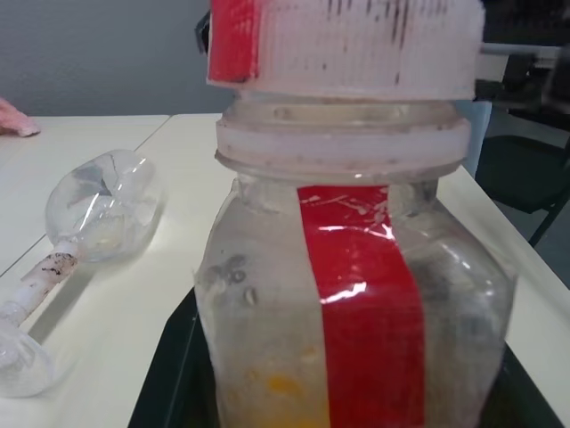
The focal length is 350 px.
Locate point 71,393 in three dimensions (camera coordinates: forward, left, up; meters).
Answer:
(0.184, 0.113, -0.096)

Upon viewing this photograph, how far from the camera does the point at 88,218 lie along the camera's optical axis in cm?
26.7

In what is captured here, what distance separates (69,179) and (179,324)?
0.268 m

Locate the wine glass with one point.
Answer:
(85, 223)

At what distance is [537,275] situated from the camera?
24.7 centimetres

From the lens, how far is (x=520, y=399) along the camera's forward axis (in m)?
0.059

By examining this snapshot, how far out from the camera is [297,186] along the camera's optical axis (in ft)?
0.203

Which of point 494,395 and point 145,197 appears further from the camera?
point 145,197

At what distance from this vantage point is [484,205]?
33.0 cm

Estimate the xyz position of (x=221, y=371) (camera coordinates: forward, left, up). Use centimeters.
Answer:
(6.2, 1.2, -2.8)

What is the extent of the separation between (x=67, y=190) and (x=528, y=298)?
0.341 metres

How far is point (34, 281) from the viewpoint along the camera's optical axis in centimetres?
21.3

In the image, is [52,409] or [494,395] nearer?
[494,395]

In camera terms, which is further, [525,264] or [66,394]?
[525,264]

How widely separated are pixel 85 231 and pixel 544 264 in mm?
339

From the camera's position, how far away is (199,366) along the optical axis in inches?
2.39

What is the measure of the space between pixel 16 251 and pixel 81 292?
9.7 cm

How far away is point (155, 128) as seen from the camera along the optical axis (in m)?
0.554
